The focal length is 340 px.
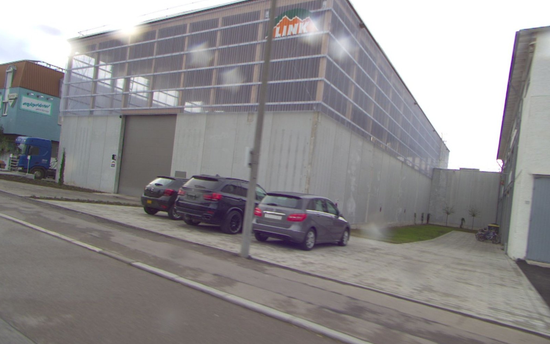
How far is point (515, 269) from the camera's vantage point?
1092 centimetres

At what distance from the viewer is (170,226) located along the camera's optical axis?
34.6 feet

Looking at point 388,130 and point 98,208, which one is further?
point 388,130

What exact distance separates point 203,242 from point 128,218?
158 inches

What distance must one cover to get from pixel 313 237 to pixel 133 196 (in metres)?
21.0

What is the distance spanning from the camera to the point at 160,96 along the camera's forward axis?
25275 millimetres

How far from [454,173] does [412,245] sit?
38349 mm

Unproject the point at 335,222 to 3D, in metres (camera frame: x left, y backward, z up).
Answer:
(-1.89, -10.55, -1.51)

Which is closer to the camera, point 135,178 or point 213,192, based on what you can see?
point 213,192

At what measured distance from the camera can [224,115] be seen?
2188 centimetres

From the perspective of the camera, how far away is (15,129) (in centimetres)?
3847

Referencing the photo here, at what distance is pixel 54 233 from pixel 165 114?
1842 centimetres

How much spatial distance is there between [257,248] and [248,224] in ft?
5.45

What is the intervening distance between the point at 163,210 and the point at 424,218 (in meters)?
41.3

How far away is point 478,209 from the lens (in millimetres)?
45754

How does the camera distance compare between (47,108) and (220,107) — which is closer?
(220,107)

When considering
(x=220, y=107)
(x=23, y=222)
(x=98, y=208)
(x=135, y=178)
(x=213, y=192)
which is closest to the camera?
(x=23, y=222)

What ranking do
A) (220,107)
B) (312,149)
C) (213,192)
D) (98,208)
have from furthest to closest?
1. (220,107)
2. (312,149)
3. (98,208)
4. (213,192)

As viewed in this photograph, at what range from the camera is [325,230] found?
9889mm

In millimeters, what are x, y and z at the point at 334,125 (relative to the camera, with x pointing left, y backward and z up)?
(-3493, -19806, 2616)

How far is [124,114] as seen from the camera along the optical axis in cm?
2773

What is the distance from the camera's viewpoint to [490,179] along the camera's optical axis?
45363mm

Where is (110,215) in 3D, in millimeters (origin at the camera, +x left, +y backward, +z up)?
(5187, -11165, -1333)
